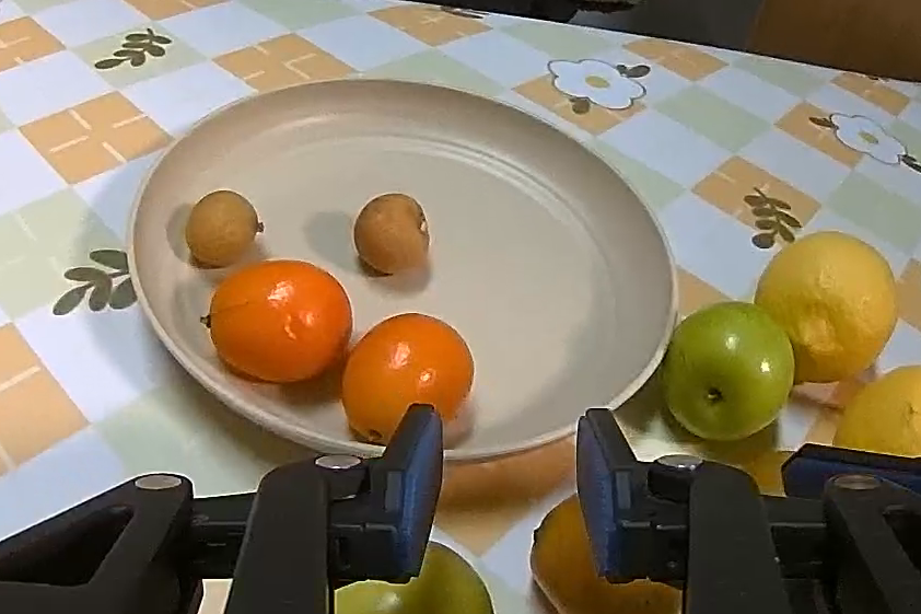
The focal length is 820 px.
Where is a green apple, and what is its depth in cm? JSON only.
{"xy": [727, 363], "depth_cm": 25.4}
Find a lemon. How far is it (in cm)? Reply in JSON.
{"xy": [825, 289], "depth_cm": 27.5}
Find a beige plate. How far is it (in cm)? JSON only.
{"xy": [551, 269], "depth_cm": 31.8}
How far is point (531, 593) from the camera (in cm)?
21.8
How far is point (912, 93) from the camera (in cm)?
56.5
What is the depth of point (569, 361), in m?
0.284
